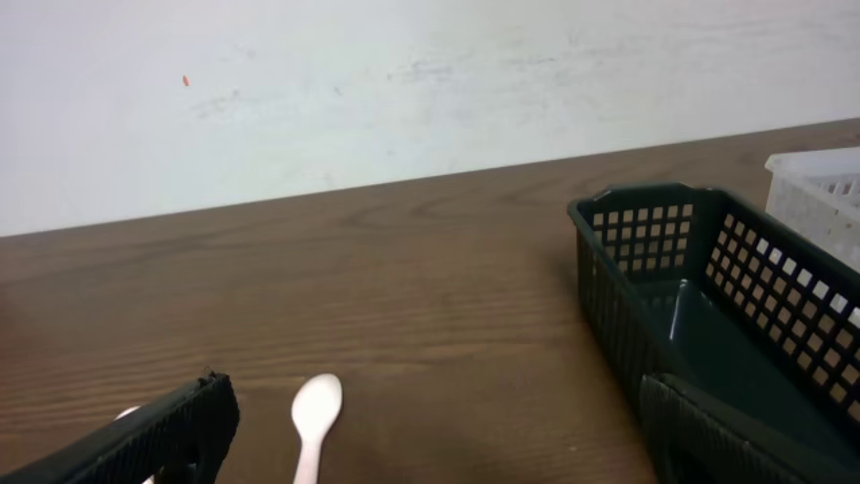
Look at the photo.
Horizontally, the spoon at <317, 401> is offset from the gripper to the left.
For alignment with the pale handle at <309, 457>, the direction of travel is left.
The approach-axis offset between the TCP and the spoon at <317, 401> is 14.7 cm.
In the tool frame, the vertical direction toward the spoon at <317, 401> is down.
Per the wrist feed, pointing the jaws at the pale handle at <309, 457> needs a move down.
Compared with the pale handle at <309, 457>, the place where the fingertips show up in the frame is higher.
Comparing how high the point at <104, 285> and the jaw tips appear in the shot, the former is higher.
